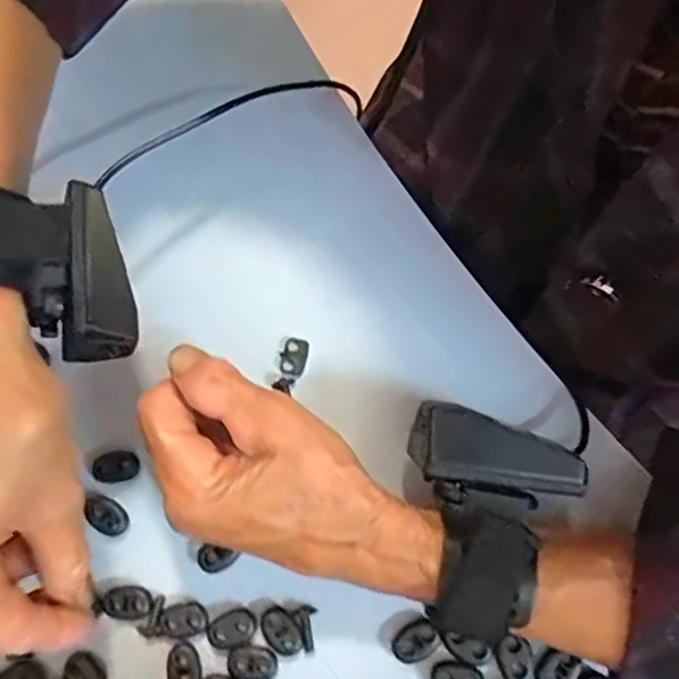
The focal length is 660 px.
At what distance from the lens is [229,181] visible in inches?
13.43

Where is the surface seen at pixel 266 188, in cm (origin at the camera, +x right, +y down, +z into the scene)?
(-3.9, -8.0, 34.9)

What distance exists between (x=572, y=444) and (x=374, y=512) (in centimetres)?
11.3

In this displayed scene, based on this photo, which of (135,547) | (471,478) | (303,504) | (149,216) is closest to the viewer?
(303,504)

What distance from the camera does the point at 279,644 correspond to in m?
0.283

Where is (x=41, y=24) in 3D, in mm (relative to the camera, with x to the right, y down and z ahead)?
(-115, -122, 251)

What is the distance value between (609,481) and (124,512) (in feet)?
0.735

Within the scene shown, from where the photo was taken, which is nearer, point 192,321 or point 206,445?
point 206,445

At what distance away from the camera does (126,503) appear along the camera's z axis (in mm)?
301

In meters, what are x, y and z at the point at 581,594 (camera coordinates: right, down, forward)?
(0.088, 0.094, 0.247)

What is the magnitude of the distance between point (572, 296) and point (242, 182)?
0.173 m

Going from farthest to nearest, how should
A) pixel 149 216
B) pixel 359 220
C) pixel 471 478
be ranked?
pixel 359 220
pixel 149 216
pixel 471 478

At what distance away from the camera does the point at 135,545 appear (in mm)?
297

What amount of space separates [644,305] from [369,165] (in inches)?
6.04

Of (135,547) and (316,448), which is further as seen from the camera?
(135,547)

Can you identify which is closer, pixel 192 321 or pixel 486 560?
pixel 486 560

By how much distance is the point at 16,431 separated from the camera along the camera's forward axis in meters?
0.206

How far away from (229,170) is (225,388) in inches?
5.54

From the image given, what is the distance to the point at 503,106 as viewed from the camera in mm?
304

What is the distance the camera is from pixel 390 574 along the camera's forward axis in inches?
10.01

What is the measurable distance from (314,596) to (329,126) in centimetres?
23.2

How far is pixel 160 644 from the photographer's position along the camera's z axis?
28.5cm

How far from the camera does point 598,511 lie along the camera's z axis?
304mm
